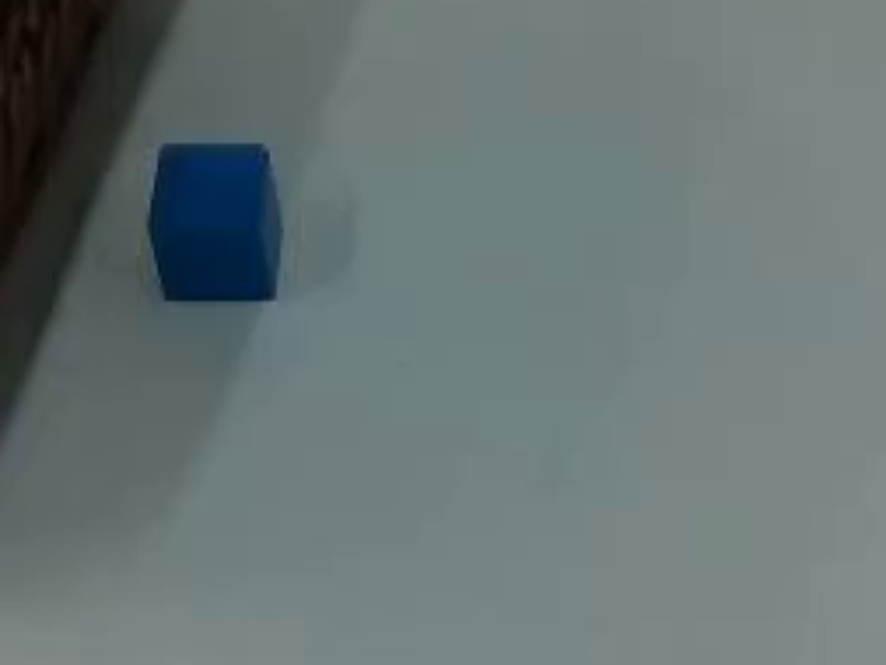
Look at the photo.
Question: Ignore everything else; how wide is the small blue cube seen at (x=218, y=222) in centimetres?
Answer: About 3.4 cm.

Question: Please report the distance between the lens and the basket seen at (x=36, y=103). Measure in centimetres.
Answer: About 52.7 cm.

